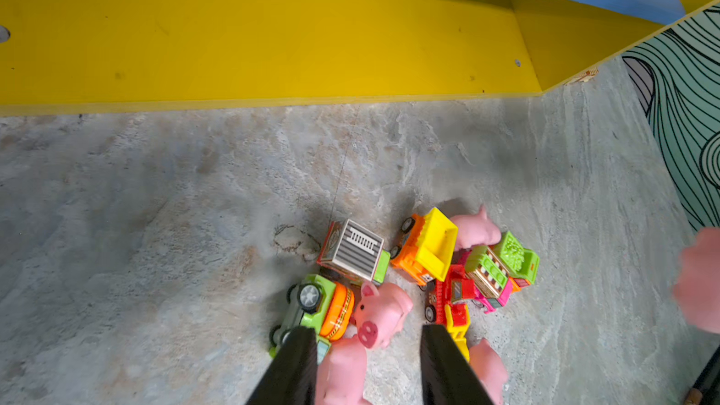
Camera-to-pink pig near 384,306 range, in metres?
roughly 0.187 m
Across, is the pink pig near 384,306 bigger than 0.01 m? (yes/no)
yes
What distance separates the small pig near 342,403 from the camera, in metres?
roughly 0.171 m
